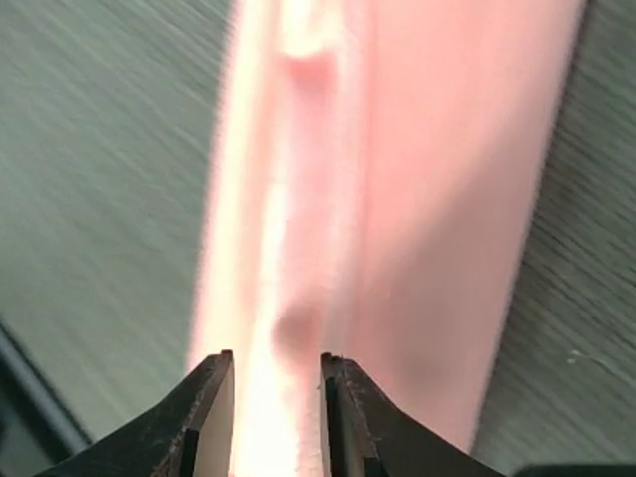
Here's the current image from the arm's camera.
### Camera distance of the point at 282,211 (inches)? A rough figure will do. Digits only.
6

### What's the depth of the point at 313,78 in this frame (inches)? A rough figure will do. Digits only.
6

### Work out how far the point at 72,380 is from the point at 539,99. (in inches) A rough figure will do. Digits only.
9

### Estimate how far the point at 313,78 lies from the point at 439,380 in the physical scene. (in inches) A rough figure will do. Digits only.
3

### What's the distance to the point at 72,380 from the camera position (inches)? A rough figure will do. Digits only.
11

### From the camera, how far is the point at 439,380 (inches)? A rough figure will do. Digits only.
6

